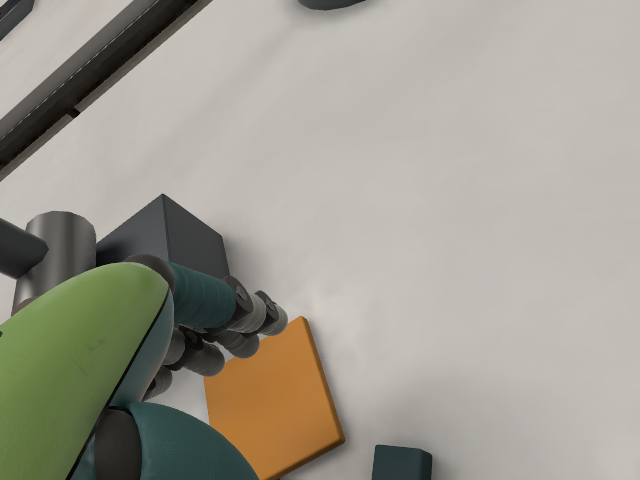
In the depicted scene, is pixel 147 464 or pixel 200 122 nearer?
pixel 147 464

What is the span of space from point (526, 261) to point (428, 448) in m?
0.13

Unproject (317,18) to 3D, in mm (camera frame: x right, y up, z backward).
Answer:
(-3, 263, -608)

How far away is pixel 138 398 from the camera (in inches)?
4.07

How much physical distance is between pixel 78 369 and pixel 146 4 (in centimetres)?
119.2

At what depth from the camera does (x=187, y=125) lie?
65.2 cm

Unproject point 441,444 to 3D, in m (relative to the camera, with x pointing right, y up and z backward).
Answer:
(0.071, -0.120, -0.300)

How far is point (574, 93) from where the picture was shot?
14.45 inches

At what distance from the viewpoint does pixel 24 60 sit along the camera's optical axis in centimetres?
133.6

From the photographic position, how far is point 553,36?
0.40m

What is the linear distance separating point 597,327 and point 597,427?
0.177ft

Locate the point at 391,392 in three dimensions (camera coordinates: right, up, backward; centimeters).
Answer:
(4.6, -9.9, -33.2)

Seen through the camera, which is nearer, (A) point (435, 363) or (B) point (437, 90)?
(A) point (435, 363)

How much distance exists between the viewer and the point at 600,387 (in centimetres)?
27.1

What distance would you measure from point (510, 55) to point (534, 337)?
0.24 metres

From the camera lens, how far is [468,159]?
1.277ft

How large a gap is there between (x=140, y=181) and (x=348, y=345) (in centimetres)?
40.3

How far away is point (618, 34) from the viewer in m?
0.37

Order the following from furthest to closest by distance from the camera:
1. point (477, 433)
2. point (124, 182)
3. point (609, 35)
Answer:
1. point (124, 182)
2. point (609, 35)
3. point (477, 433)

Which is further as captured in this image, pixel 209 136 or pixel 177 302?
pixel 209 136

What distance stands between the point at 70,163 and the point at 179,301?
748 mm

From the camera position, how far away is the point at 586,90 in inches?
14.29

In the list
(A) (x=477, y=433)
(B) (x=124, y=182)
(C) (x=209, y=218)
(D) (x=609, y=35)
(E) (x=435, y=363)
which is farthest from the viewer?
(B) (x=124, y=182)
